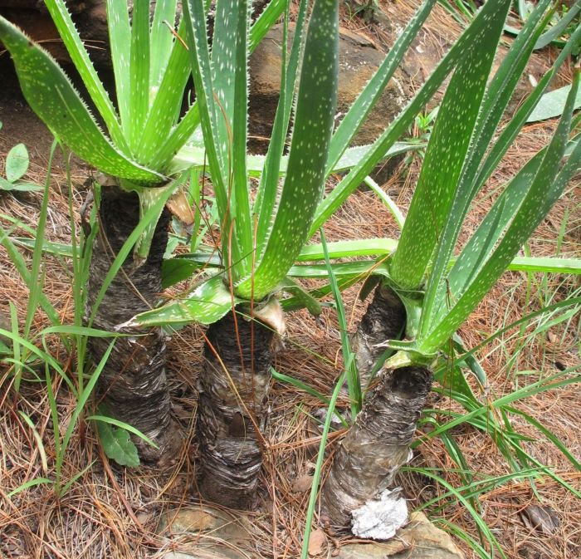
Prompt: Can you estimate how long the aloe leaf at (514, 231) is?
Response: Approximately 1.3 feet

Prompt: How long is the thick aloe stem at (122, 303), measured along its longest visible side?
Response: Approximately 1.3 feet

Prompt: I need the width of the thick aloe stem at (122, 303).
Response: Approximately 0.3 feet

Prompt: distance from camera to the aloe leaf at (514, 231)?
Response: Approximately 3.8 feet

Prompt: Guess how far the thick aloe stem at (122, 303) is from the lens.
Response: Approximately 4.3 feet

Prompt: With the gripper opened to 0.09 feet, will the aloe leaf at (514, 231) fit between the fingers? Reply YES or NO.
Response: NO

